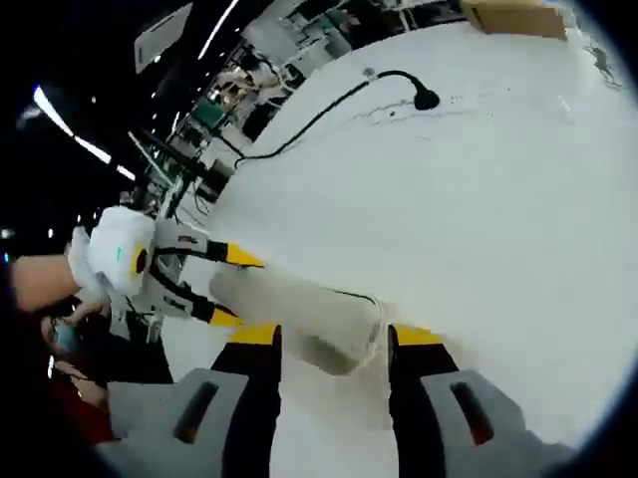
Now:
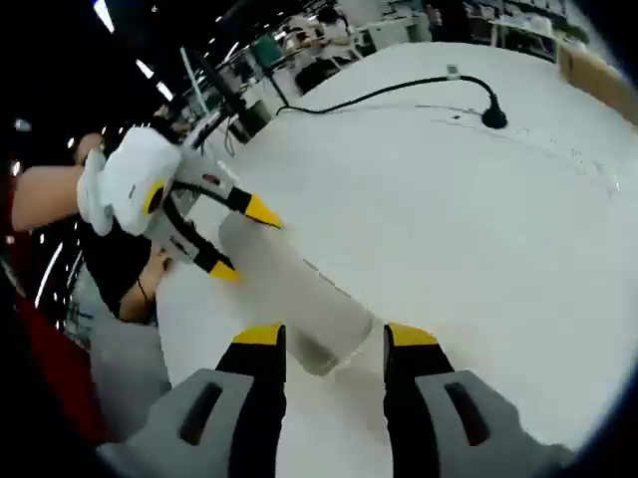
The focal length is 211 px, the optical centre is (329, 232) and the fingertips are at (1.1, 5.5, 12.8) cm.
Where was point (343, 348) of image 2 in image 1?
[357, 350]
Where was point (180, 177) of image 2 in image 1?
[160, 244]
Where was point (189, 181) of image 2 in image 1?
[168, 246]
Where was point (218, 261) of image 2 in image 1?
[215, 310]
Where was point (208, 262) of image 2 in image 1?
[206, 313]
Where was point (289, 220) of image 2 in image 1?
[269, 258]
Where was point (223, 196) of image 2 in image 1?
[202, 251]
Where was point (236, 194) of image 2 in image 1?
[213, 246]
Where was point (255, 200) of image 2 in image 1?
[232, 248]
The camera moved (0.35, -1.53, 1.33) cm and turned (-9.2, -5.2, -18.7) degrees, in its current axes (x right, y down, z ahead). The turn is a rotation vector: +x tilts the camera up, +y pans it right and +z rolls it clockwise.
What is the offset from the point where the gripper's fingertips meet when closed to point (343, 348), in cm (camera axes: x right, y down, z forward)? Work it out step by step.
Same point in image 1: (357, 350)
Lens distortion: large, but it has little effect on this depth
Corrected for the turn = (357, 350) rotated by (9.2, 5.2, 18.7) degrees = (342, 316)
Disparity in y = 316 - 348 = -32 px
Pixels from centre = 316 - 232 = 84 px
Depth = (focal length · move down - pixels from centre · move ahead) / disparity = (211 · (-1.53) - 84 · 1.33) / (-32) = (-322.83 - 111.72) / (-32) = -434.55 / (-32) = 13.6 cm
Right of the camera ≈ 1.0 cm
Down from the camera ≈ 8.4 cm
From the fingertips = (right, down, depth) - fingertips = (1.0, 8.4, 13.6) - (1.1, 5.5, 12.8) = (-0.1, 2.9, 0.8) cm
If I closed now, would that point be between the fingertips? no
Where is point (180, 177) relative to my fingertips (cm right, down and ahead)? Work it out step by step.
Same point in image 1: (160, 244)
Lens distortion: too large to triangulate
Depth ≈ 16.6 cm
Right of the camera ≈ -14.7 cm
Down from the camera ≈ -5.4 cm
From the fingertips = (right, down, depth) - fingertips = (-14.7, -5.4, 16.6) - (1.1, 5.5, 12.8) = (-15.8, -10.9, 3.8) cm
If I closed now, would that point be between the fingertips? no
